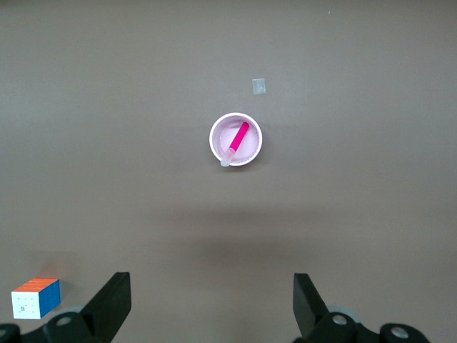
Along the gripper's pointing direction, the pink marker at <227, 158> lies ahead of the fingertips by 0.306 m.
In the plane perpendicular to the gripper's axis, the tool must move to align with the pink marker at <227, 158> by 0.004 m right and 0.062 m up.
